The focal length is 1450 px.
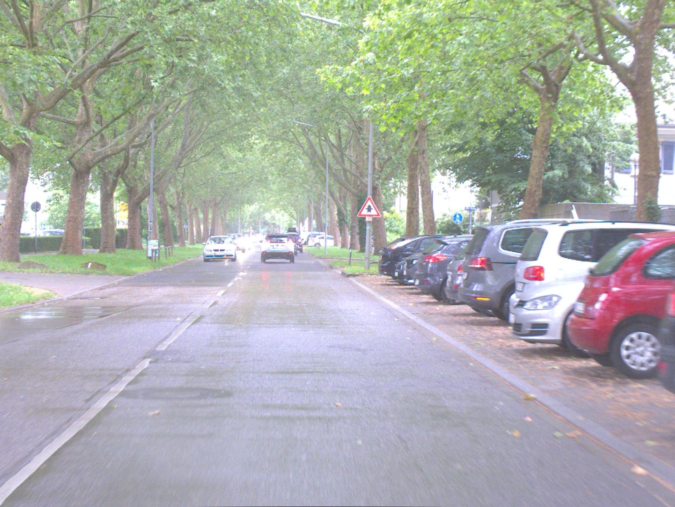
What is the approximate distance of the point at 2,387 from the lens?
48.2ft

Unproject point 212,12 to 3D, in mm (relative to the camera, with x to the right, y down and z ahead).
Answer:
(-4025, -7721, 46580)

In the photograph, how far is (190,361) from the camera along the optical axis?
1799 cm

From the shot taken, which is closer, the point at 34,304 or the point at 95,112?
the point at 34,304

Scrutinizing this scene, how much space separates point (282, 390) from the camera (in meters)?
14.7

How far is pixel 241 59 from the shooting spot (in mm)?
47806

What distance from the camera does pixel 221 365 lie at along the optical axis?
17204 millimetres

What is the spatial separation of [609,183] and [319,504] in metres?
55.9

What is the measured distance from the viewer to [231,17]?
46.9 meters

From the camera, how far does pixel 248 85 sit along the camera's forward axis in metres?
50.5

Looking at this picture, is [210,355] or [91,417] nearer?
[91,417]

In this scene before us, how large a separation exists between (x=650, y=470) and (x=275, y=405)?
4.48 metres

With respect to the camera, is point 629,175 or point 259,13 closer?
point 259,13

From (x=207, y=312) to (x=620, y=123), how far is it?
3608 centimetres

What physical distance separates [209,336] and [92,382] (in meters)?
6.69

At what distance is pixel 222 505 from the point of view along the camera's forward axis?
27.4ft

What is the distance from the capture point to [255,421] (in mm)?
12028

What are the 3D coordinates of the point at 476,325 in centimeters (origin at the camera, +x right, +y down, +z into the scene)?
(240, 124, 2500)

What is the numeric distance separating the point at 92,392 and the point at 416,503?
21.3ft

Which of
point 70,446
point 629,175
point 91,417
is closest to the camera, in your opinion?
point 70,446

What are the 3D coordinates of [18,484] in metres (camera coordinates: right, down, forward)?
(-2.01, 1.45, 9.10)

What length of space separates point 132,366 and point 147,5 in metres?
34.5

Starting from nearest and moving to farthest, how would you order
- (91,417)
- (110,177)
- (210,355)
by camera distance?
(91,417) < (210,355) < (110,177)
